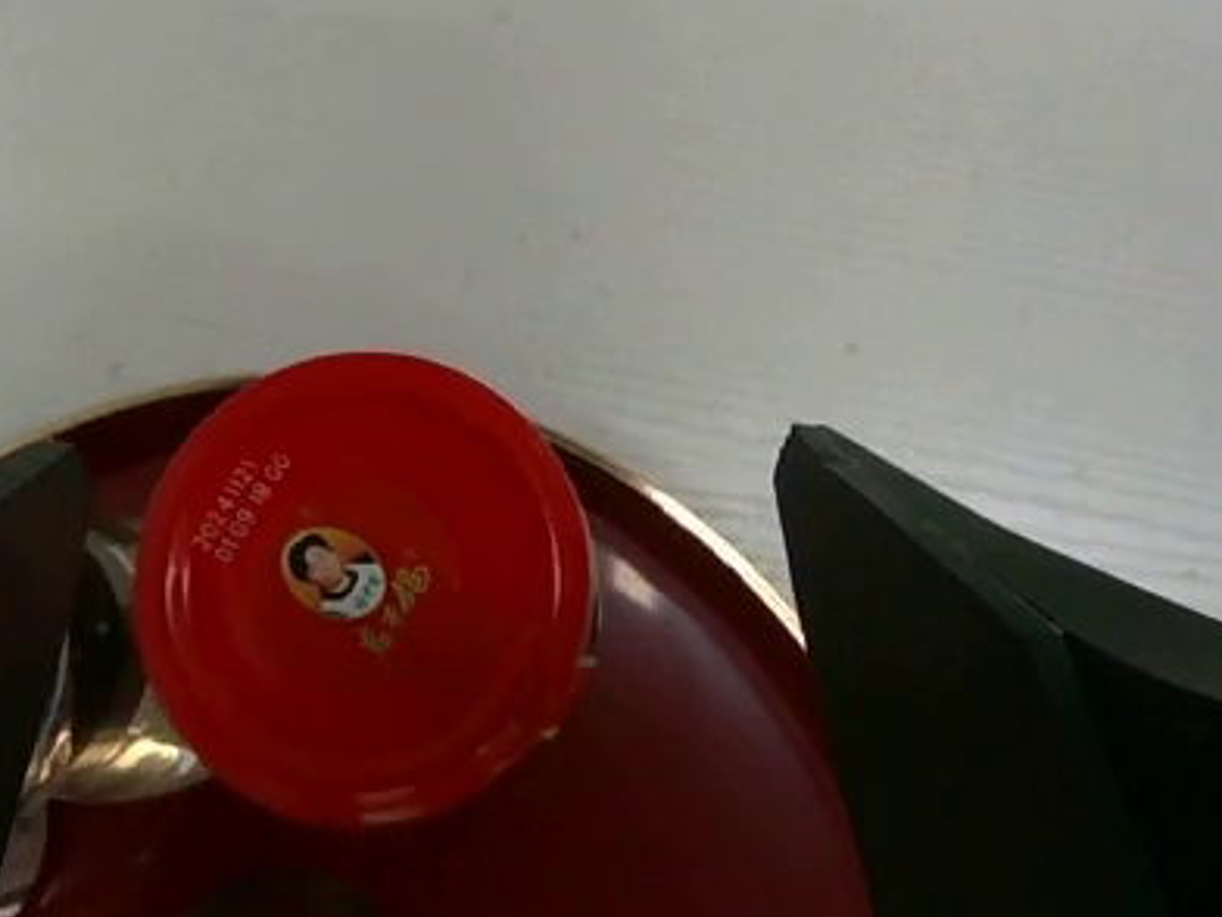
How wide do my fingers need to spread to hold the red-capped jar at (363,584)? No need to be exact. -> 7 cm
